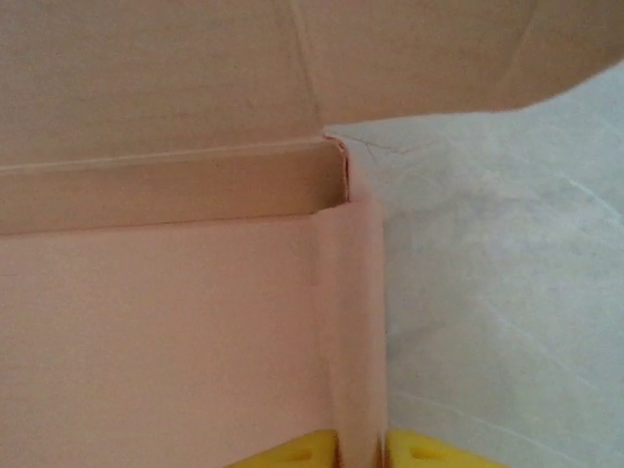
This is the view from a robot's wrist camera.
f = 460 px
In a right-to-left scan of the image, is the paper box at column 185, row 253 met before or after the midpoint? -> after
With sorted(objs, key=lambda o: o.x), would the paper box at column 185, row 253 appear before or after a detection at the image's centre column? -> before
